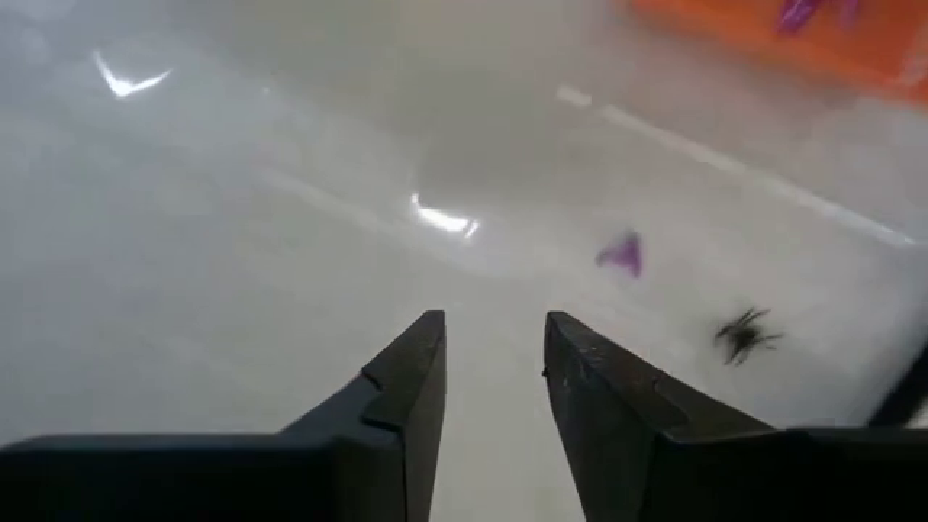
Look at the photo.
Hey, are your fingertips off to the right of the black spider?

no

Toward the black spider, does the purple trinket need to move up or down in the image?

down

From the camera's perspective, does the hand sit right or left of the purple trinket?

left

